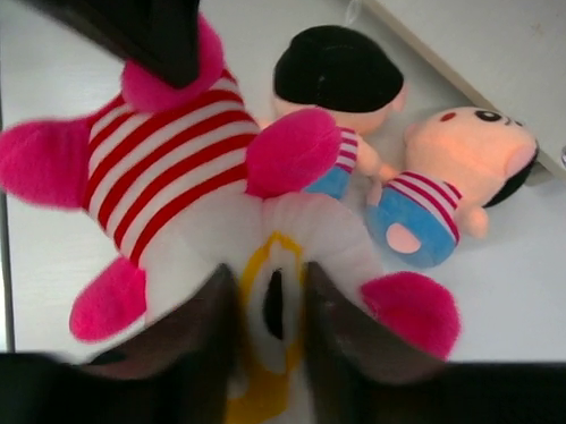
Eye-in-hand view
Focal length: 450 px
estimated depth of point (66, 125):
182 millimeters
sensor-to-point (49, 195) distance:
180 millimeters
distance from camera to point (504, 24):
457 millimeters
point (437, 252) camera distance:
380 millimeters
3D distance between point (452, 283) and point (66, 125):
398 millimeters
